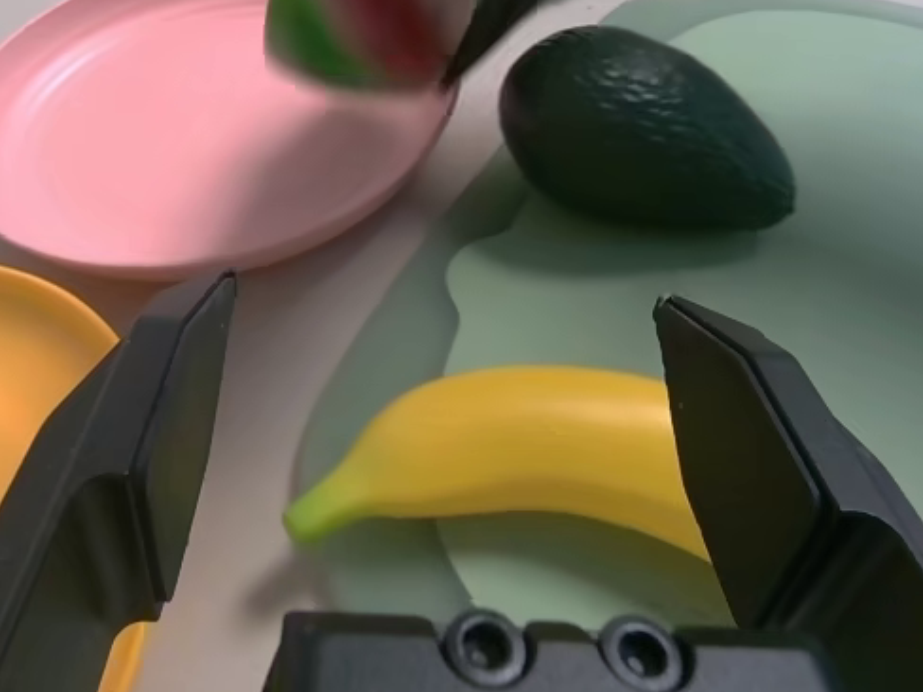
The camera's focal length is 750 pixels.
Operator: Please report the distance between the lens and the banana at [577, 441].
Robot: 160mm.
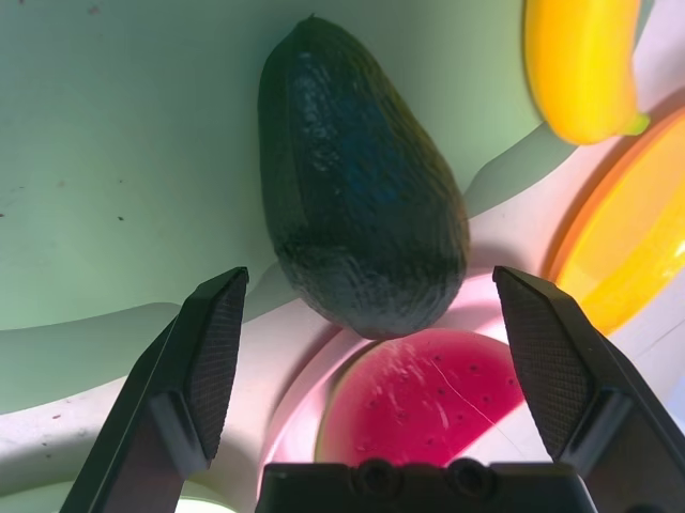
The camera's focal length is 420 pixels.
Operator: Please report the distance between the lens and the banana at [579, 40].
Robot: 146mm.
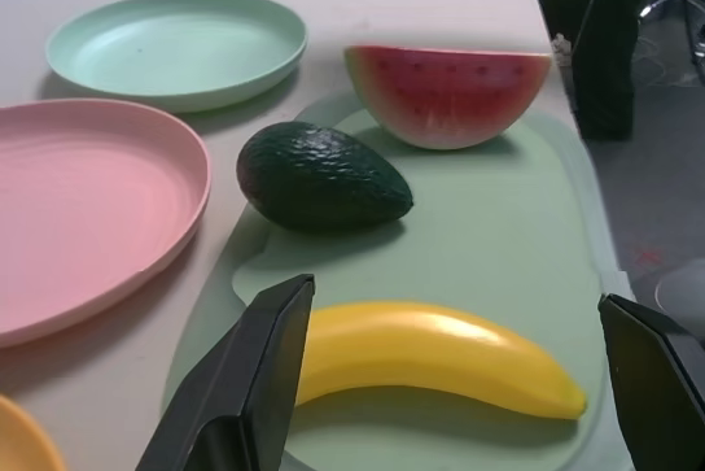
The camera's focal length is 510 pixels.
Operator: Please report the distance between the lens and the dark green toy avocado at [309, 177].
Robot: 247mm.
